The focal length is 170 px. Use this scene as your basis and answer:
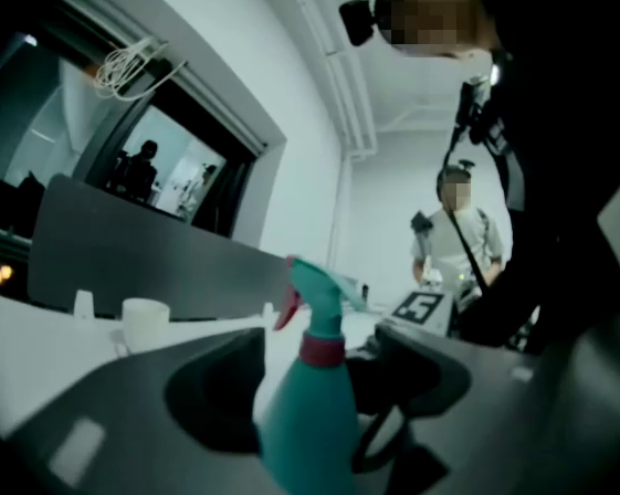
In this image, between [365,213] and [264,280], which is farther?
[365,213]

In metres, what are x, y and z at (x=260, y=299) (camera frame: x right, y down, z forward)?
(-0.183, 0.192, 0.587)

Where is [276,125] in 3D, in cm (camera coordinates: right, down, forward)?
(-20.6, -72.2, 85.2)

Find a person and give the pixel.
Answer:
(453, 240)

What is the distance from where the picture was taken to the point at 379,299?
181.0 cm

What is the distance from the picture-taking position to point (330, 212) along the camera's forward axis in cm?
180.1

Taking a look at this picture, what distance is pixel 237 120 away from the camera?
78.4 cm

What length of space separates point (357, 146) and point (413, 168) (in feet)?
2.78

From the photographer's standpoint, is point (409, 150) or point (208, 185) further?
point (409, 150)

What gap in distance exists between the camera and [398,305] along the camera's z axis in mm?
192

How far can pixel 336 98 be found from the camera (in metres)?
1.40

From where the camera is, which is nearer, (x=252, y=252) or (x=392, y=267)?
(x=252, y=252)

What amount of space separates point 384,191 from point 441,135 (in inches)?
55.00

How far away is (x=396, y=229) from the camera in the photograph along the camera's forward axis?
1888mm

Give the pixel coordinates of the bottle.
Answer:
(310, 428)

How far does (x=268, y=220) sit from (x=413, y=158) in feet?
7.54

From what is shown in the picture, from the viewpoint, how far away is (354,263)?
2.04 meters

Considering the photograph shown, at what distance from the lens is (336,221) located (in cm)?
188.2

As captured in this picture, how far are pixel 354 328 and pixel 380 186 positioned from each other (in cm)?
202.5
